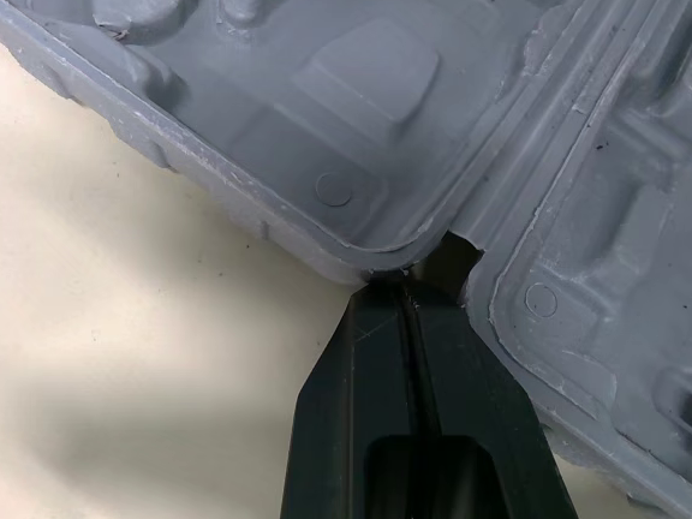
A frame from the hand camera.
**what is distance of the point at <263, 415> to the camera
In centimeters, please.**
Looks like 8.5 centimeters.

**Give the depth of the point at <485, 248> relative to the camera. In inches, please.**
The point at <485, 248> sits about 3.4 inches away.

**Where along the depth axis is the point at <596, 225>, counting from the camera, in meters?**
Approximately 0.106 meters.

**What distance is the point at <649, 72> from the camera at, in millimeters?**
The point at <649, 72> sits about 120 millimeters away.

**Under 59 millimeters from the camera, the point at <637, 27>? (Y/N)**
N

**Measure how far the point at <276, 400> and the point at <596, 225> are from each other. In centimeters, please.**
~7.9 centimeters

